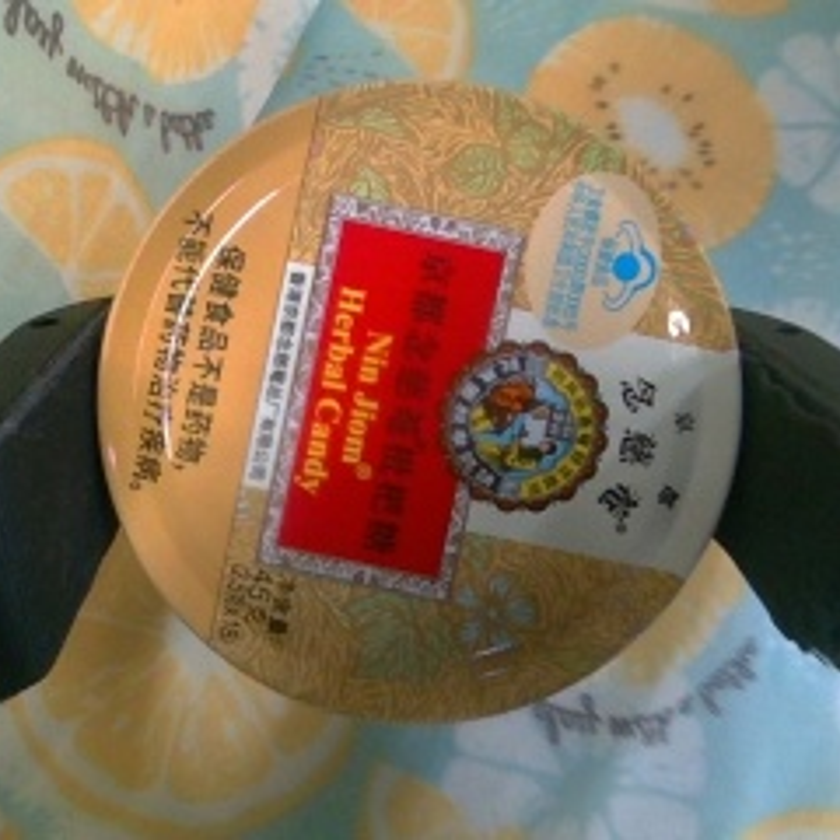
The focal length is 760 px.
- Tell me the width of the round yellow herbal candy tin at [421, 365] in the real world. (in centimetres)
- Roughly 6.3 cm
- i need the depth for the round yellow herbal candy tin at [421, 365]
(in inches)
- Roughly 2.9 in
